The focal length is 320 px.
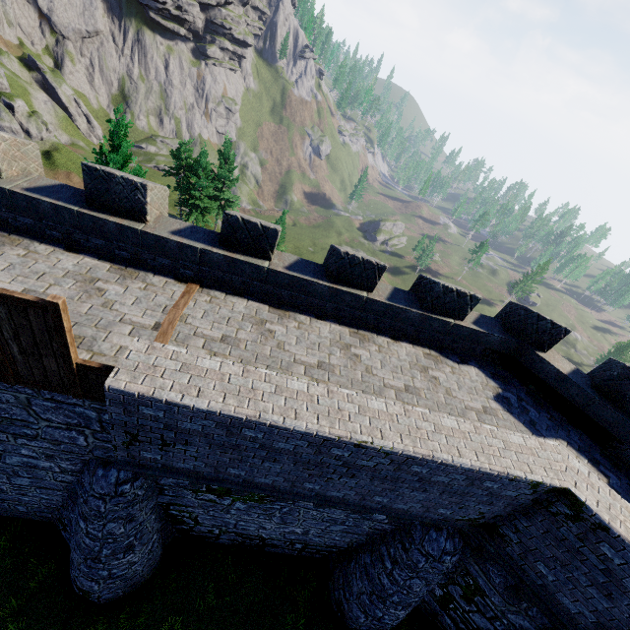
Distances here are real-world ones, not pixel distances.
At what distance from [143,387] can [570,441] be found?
10342 mm

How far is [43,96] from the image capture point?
5109 cm

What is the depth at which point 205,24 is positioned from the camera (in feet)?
226

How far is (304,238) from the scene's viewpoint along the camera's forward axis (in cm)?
7200

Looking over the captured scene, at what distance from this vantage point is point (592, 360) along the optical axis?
256 ft

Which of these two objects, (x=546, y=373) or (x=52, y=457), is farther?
(x=546, y=373)

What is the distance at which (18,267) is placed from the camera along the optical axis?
21.6 feet

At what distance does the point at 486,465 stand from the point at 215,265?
7.08 metres

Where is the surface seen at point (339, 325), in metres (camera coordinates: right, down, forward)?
(0.67, 0.29, 8.77)

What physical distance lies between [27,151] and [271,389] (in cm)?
793

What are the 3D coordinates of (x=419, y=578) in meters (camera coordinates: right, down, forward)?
(2.81, 7.07, 8.45)

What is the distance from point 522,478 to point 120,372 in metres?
7.00

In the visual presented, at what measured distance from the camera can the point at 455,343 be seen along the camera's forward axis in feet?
30.9

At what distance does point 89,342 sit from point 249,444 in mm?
3595

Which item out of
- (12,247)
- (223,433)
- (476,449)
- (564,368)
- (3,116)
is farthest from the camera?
(3,116)

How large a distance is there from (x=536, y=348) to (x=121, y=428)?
35.0 feet

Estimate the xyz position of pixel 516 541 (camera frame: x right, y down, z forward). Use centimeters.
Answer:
(439, 495, 687)

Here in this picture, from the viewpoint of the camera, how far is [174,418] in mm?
4879

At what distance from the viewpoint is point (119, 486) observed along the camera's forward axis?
6.89 m

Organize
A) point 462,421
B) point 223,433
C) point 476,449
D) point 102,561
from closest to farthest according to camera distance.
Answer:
1. point 223,433
2. point 476,449
3. point 462,421
4. point 102,561

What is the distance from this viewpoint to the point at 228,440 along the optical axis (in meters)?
5.24

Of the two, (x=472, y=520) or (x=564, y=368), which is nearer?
(x=472, y=520)

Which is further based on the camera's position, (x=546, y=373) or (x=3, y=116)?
(x=3, y=116)
